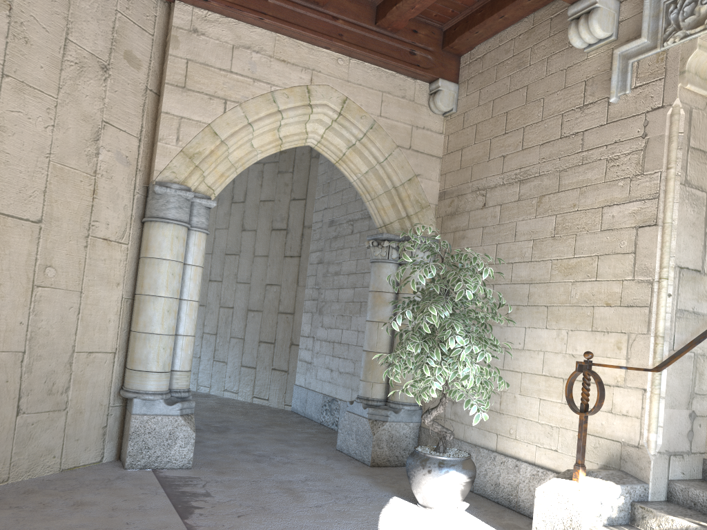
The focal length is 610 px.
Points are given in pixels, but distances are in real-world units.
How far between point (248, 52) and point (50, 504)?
117 inches

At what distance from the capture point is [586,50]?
3530mm

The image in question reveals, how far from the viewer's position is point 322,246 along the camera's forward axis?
21.9 feet

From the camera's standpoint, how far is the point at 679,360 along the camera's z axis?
2.98 m

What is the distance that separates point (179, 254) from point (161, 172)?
53cm

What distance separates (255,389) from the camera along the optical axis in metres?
7.25

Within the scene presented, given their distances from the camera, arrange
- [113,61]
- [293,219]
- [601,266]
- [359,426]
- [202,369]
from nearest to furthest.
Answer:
[601,266]
[113,61]
[359,426]
[293,219]
[202,369]

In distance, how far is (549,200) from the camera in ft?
12.1

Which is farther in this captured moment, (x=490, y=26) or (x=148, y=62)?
(x=490, y=26)

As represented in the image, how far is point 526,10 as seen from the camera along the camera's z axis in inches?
156

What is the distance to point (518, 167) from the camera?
399 centimetres

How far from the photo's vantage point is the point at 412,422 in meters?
4.58

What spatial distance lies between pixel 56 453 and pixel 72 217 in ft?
4.35

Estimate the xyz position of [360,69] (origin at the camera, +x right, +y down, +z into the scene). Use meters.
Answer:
(0.05, -1.64, 4.47)

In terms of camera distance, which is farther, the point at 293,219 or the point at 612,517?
the point at 293,219

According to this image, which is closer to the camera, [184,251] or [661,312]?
[661,312]

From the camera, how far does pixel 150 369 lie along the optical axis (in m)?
3.74

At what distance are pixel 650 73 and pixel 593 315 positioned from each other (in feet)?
4.22

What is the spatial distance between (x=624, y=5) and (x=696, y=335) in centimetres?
184

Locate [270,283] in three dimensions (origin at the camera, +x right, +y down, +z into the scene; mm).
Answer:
(-984, -122, 7296)

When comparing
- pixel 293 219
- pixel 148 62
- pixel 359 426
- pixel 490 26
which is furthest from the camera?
pixel 293 219

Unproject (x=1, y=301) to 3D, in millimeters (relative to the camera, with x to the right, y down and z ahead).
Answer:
(-1755, 39, 3046)

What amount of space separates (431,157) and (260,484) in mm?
2717
